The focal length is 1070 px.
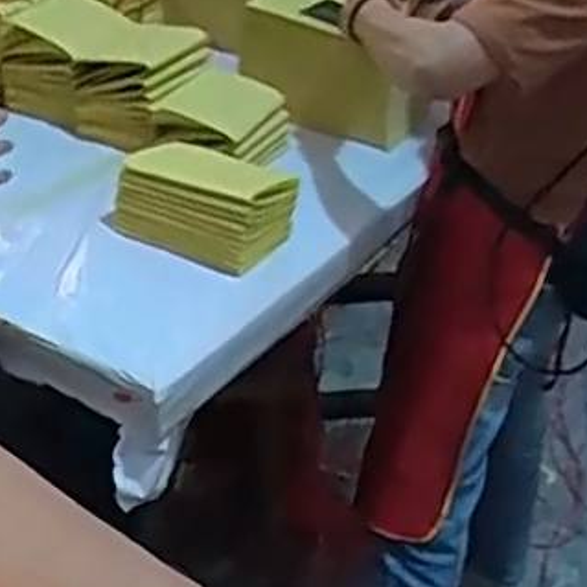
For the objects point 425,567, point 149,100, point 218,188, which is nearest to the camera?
point 218,188

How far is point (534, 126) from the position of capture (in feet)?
3.888

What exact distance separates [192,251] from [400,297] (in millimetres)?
599

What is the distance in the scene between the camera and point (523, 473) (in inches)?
62.33

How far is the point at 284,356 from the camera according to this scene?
1.634 meters

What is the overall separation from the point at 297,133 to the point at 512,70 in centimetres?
40.3

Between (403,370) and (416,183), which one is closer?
(416,183)

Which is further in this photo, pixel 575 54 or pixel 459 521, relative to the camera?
pixel 459 521

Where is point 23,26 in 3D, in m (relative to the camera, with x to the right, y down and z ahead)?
(-0.350, -0.345, 1.392)

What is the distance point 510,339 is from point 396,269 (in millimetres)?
319

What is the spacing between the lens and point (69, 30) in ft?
4.581

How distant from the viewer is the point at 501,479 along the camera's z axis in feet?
5.223

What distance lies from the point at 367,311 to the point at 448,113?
3.568 feet

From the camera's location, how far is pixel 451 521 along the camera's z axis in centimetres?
147.1

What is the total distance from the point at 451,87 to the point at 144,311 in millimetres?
408

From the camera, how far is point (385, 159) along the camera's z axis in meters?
1.428

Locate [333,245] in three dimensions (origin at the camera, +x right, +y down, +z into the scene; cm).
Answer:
(4.5, -5.4, 123.7)

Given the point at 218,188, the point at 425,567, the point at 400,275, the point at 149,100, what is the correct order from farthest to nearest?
the point at 400,275 → the point at 425,567 → the point at 149,100 → the point at 218,188

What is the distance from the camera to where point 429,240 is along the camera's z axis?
152.8 centimetres

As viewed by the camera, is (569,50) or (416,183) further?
(416,183)

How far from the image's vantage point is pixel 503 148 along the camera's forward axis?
123.0cm

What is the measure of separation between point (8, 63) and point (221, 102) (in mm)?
283

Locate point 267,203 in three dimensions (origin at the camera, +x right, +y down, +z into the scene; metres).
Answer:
(-0.027, -0.092, 1.108)
